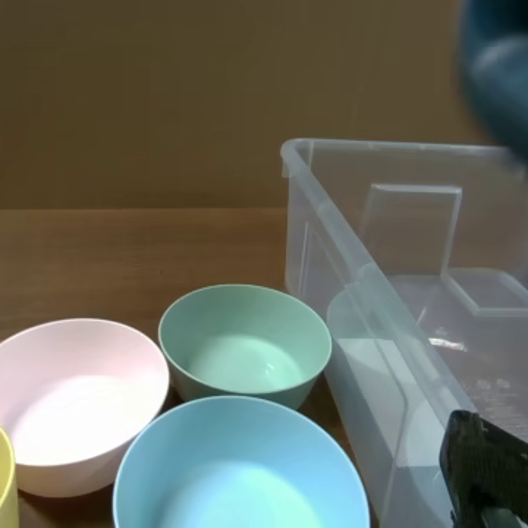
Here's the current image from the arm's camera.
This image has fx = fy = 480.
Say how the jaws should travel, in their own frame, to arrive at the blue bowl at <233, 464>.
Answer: Shift 0.4 inches right, 6.1 inches down and 5.0 inches forward.
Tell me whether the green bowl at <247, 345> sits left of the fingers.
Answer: no
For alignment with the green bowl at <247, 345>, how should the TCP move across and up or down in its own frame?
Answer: Move 0.9 inches right and 6.0 inches down.
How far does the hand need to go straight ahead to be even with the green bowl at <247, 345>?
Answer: Around 9.6 inches to go.
